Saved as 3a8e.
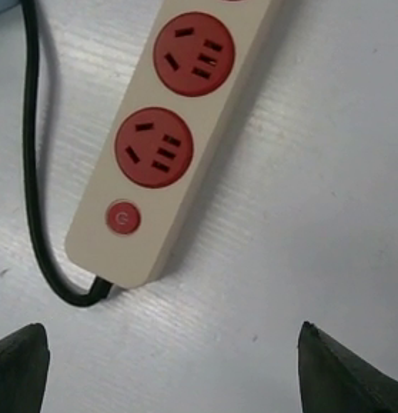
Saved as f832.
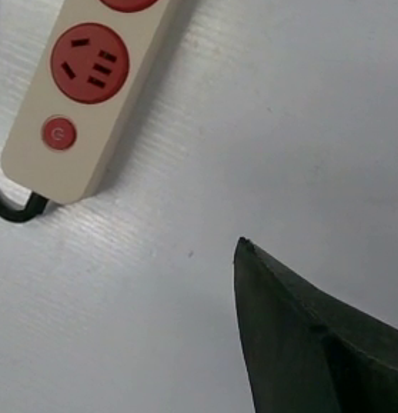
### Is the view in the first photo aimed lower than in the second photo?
No.

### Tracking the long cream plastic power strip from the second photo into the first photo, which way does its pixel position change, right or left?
Right.

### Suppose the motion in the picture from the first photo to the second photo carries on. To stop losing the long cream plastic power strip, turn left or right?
Left.

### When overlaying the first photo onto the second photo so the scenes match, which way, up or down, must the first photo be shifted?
Up.

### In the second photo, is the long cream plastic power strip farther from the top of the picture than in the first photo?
No.

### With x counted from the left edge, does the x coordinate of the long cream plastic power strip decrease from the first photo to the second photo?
Yes.

